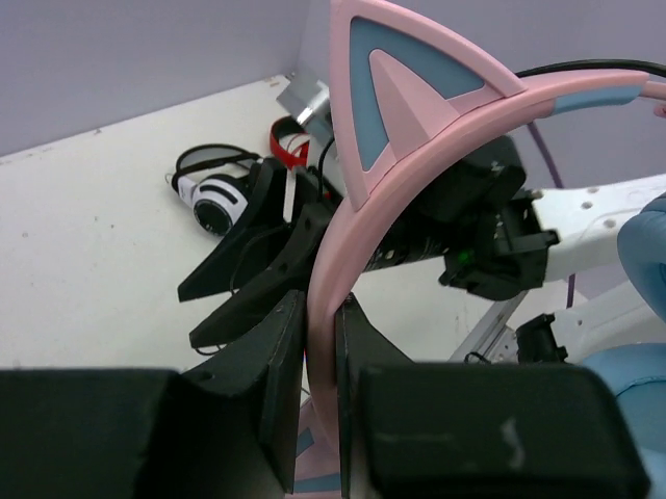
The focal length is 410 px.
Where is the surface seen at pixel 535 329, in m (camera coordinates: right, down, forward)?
(0.252, 0.094, 0.510)

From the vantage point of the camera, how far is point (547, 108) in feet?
0.351

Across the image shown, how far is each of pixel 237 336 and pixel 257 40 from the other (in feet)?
2.565

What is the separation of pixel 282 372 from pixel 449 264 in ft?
0.863

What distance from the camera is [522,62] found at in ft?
2.182

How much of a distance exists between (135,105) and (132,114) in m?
0.019

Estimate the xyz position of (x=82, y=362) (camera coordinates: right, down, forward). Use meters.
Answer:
(-0.303, 0.129, 0.481)

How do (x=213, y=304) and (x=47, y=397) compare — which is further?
(x=213, y=304)

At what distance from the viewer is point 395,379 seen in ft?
0.112

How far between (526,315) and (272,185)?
2.003 ft

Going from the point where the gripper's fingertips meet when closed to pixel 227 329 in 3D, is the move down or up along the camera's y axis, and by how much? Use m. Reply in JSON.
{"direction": "down", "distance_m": 0.030}

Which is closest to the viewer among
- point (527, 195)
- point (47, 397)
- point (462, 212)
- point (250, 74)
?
point (47, 397)

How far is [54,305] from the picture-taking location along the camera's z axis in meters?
0.512

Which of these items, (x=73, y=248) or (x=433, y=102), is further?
(x=73, y=248)

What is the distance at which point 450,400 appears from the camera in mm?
33

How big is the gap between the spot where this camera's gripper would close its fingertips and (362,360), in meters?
0.067

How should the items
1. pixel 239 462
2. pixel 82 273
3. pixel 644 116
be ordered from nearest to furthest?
pixel 239 462
pixel 82 273
pixel 644 116

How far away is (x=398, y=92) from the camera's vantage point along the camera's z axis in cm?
10.9

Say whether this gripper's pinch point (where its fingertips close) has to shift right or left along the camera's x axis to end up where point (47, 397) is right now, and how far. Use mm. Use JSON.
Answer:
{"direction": "left", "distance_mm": 18}

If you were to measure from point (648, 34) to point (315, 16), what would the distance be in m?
0.623

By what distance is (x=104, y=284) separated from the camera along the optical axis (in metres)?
0.546

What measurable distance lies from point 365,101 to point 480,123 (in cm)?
3.1

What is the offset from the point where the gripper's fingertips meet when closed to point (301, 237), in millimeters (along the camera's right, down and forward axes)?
(-14, -27, 89)

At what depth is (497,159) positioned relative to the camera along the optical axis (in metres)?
0.245

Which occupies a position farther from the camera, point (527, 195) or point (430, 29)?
point (527, 195)

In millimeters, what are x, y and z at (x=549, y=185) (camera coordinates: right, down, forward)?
(386, -125, 727)

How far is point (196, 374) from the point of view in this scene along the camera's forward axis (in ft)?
0.242
